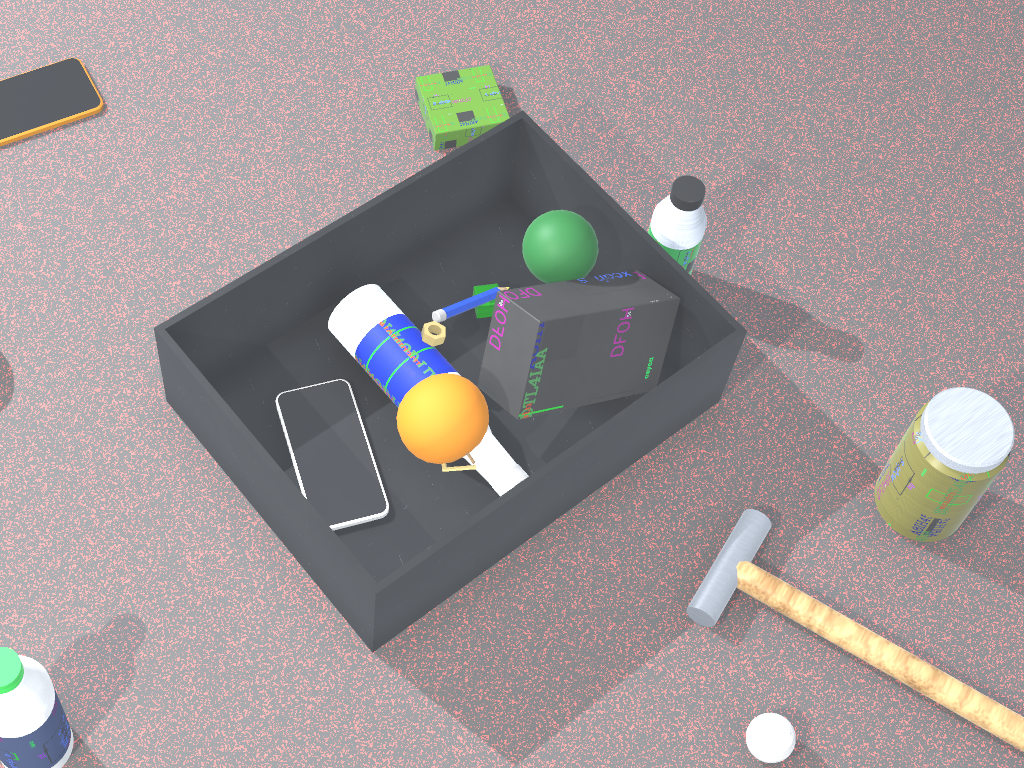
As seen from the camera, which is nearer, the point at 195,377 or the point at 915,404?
the point at 195,377

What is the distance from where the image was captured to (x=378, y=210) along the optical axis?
1446 millimetres

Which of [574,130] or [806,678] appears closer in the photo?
[806,678]

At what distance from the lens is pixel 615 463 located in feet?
4.674

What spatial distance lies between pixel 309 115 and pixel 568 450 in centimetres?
50.9

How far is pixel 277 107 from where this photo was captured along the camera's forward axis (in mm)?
1634

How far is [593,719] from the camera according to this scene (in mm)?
1337

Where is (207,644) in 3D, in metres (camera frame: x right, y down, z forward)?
(-0.249, 0.213, 1.339)

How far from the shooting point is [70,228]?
60.51 inches

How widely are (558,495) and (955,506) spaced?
0.336 m

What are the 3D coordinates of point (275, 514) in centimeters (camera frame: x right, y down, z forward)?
(-19.6, 10.8, 135.9)

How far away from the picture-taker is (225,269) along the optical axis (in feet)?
5.018

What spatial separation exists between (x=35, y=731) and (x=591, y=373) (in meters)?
0.537

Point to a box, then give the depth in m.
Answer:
(576, 342), 1.376 m

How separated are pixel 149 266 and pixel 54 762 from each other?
1.576 feet

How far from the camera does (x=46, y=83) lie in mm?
1612

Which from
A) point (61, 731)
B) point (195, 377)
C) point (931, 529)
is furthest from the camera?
point (931, 529)

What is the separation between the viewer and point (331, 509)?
55.12 inches
